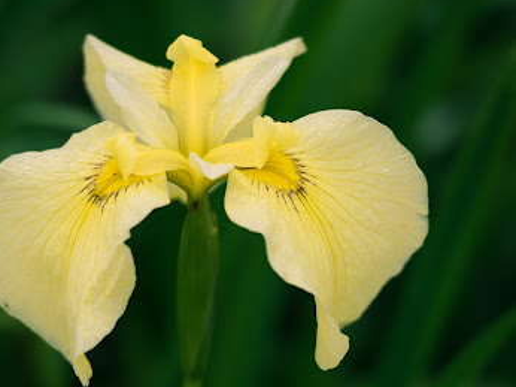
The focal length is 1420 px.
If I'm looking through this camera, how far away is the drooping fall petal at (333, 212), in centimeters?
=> Roughly 30.7 cm.
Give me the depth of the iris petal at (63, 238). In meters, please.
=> Around 0.306 m.
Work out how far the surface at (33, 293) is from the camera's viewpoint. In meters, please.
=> Roughly 0.305 m from the viewpoint.
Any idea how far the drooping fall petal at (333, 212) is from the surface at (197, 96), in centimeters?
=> 4.9 cm or so.
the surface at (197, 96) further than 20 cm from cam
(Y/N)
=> Y
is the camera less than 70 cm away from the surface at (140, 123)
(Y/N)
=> Y
